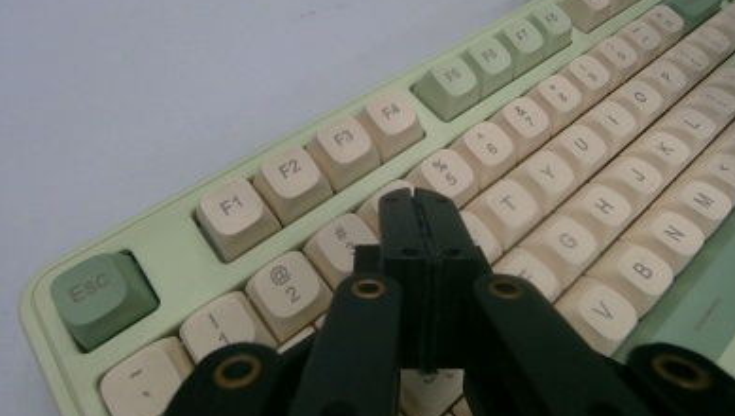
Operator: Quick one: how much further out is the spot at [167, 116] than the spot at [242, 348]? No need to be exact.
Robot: 5 inches
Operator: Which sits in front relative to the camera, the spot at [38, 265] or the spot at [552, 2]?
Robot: the spot at [38, 265]
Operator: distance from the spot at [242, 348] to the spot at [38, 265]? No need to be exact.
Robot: 5 inches
